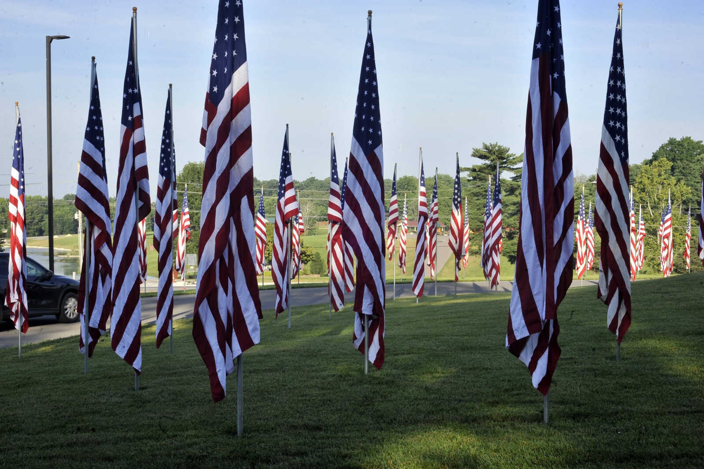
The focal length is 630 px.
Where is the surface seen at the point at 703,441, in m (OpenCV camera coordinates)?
(3.19, 1.88, 5.67)

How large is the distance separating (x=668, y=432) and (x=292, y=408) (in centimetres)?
403

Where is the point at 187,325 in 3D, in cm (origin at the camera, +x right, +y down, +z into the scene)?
(-481, 264, 1827)

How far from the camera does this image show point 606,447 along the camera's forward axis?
5617 millimetres

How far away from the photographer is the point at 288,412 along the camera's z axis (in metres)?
7.30

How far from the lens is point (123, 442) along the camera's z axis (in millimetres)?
6215

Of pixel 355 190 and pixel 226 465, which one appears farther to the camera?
pixel 355 190

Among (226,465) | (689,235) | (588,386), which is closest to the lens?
(226,465)

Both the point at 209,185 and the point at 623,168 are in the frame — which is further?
the point at 623,168

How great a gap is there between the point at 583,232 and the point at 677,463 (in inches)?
1394

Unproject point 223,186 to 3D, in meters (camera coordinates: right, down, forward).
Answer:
(-1.30, -0.48, 6.31)

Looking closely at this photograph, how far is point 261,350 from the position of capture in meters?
12.3

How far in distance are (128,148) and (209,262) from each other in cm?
355

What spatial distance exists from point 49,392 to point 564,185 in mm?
7459

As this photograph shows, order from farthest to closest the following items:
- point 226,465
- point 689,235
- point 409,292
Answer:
point 689,235 → point 409,292 → point 226,465

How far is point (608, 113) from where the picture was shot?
9.53 m

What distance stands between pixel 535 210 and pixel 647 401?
2.63m

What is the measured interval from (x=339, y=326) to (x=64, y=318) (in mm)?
8483

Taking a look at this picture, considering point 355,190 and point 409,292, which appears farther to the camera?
point 409,292

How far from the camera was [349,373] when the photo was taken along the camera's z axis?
9.62 meters

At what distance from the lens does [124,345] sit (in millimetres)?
8484

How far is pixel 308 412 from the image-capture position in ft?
23.8

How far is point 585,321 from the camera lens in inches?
560
